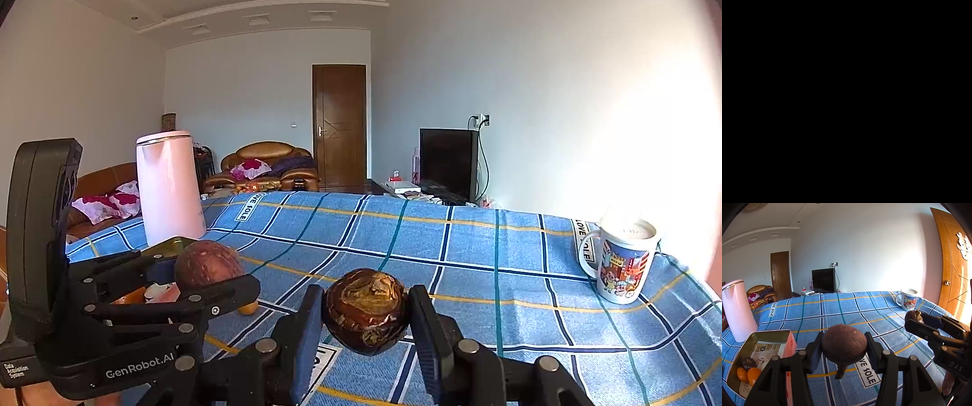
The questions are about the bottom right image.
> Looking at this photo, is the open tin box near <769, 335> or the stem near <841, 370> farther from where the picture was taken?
the open tin box
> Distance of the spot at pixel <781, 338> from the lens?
about 20.9 centimeters
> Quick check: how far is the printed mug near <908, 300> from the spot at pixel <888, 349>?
about 29.7 centimeters
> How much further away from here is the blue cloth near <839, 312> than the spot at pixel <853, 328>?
about 28.5 centimeters
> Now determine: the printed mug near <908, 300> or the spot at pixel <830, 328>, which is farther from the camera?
the printed mug near <908, 300>
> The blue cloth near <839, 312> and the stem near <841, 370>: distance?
about 30.0 centimeters
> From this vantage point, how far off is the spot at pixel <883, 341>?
about 23.2 centimeters
